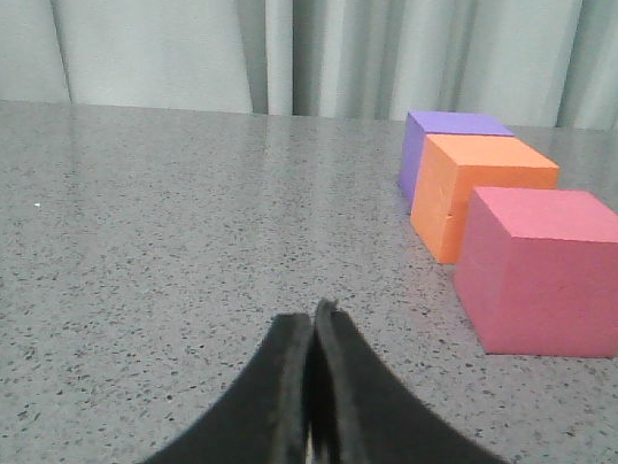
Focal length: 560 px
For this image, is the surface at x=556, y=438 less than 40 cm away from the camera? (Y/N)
Y

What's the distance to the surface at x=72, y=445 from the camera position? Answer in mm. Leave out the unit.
197

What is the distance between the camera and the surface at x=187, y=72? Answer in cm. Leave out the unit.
61

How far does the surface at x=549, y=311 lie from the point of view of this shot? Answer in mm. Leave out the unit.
246

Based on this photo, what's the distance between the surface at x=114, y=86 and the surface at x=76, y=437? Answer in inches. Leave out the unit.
19

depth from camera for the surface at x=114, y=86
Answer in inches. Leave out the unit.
24

